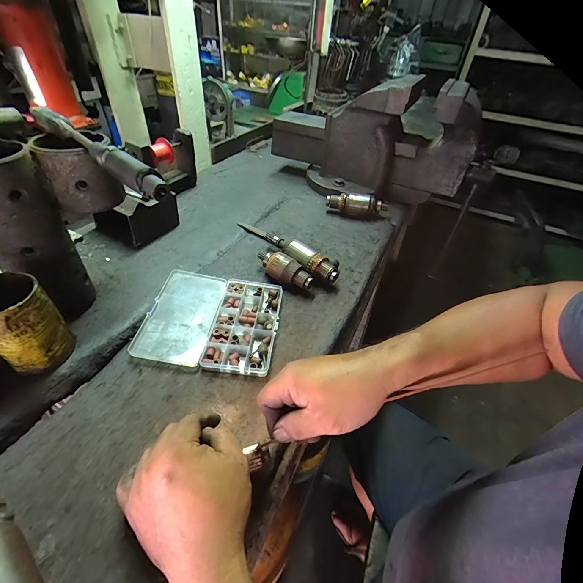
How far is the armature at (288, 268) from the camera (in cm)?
56.2
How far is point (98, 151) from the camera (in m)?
0.338
